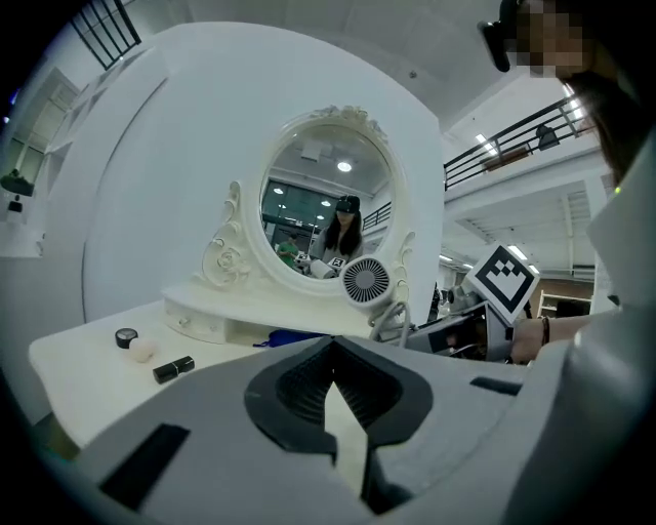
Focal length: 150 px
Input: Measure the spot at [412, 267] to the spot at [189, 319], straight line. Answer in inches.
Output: About 26.3 in.
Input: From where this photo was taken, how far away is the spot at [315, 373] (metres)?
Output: About 0.077 m.
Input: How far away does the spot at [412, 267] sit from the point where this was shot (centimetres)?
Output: About 51.7 cm.
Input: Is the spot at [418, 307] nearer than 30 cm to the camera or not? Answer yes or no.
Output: No.
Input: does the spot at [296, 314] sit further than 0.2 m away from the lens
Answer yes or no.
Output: Yes.
